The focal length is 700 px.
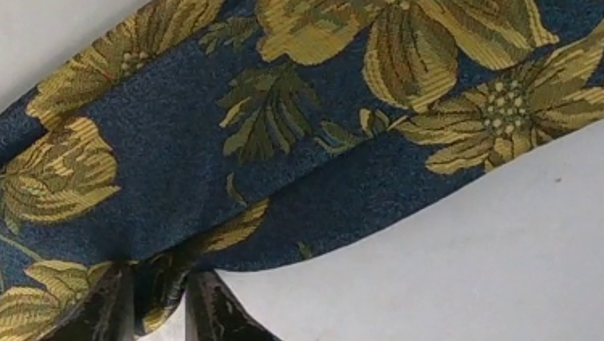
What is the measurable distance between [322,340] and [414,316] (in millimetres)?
22

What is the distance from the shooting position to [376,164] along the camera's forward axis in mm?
137

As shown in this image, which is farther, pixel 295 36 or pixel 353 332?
pixel 353 332

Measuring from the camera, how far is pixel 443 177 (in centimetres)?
14.2

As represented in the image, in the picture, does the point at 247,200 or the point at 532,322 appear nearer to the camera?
the point at 247,200

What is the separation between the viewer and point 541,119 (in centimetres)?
14.1

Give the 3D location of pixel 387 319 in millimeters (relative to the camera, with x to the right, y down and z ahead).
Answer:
(19, 34, 166)

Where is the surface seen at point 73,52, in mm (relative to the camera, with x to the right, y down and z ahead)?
(-43, -22, 125)

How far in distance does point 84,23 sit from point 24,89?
0.058 ft

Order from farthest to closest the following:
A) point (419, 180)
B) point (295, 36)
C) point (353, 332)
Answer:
point (353, 332) > point (419, 180) > point (295, 36)

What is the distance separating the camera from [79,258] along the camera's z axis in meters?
0.132

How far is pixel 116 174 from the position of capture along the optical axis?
0.125 meters

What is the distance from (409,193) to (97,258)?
6.3 centimetres

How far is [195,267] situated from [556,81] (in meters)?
0.076

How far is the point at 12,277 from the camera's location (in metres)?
0.131

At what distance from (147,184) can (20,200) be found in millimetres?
25

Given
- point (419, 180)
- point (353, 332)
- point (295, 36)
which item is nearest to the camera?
point (295, 36)

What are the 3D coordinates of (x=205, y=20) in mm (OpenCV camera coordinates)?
(-17, -27, 123)

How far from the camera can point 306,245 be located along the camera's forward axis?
5.70 inches

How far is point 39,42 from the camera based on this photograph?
123 mm

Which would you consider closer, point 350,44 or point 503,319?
point 350,44

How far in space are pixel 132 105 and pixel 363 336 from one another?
8.1 centimetres

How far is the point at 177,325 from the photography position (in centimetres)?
15.7
